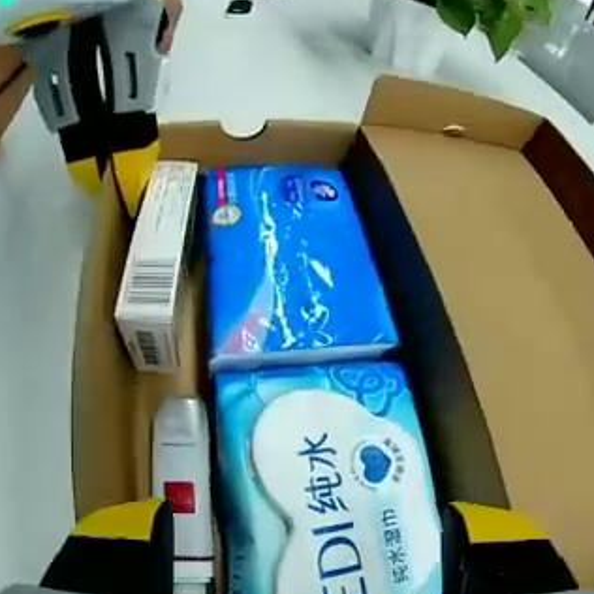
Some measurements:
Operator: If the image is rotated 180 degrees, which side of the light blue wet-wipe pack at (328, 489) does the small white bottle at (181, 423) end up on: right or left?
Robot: right
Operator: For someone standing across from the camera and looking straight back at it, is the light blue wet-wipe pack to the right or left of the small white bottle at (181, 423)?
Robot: left
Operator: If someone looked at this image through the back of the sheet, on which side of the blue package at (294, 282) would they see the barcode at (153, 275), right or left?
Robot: right
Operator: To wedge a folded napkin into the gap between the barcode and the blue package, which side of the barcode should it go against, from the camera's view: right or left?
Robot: right
